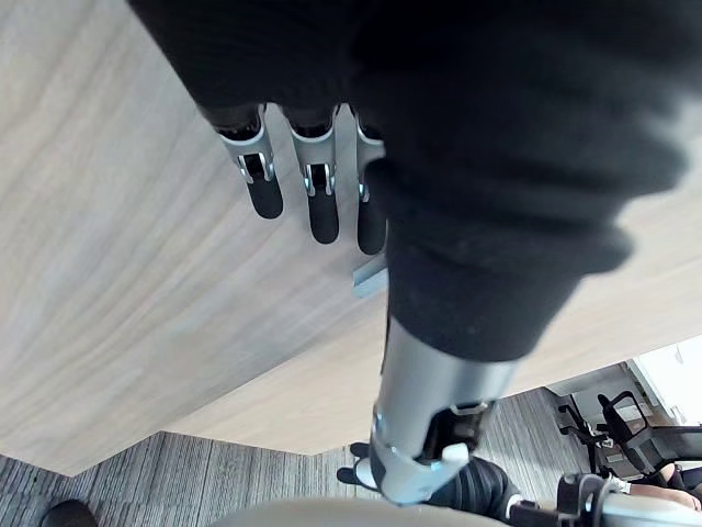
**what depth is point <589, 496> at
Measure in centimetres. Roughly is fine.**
23 cm

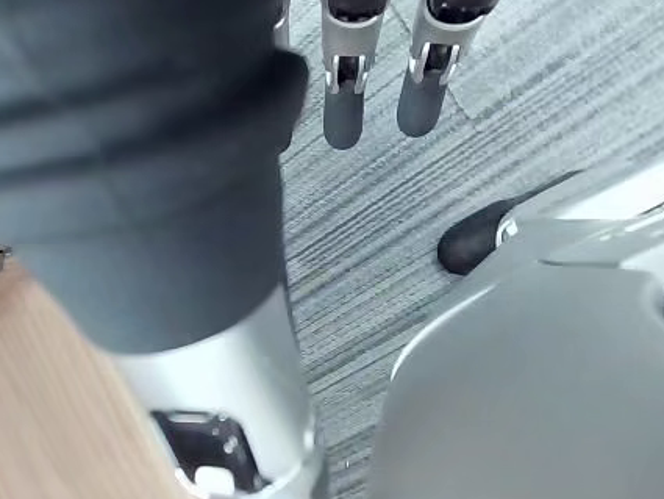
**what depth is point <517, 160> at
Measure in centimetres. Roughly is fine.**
57 cm

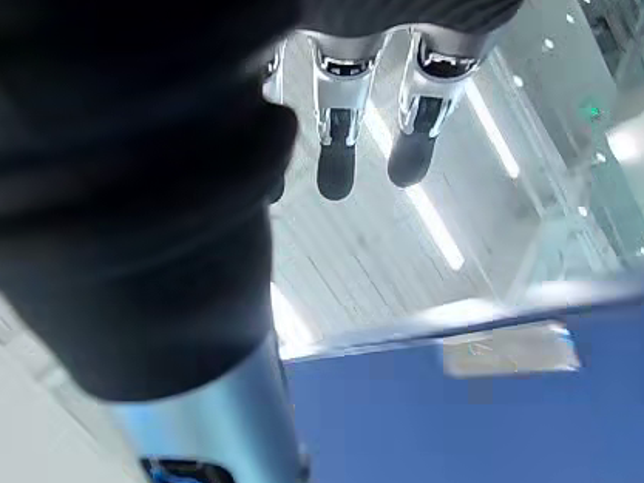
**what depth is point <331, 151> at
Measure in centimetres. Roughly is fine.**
21 cm

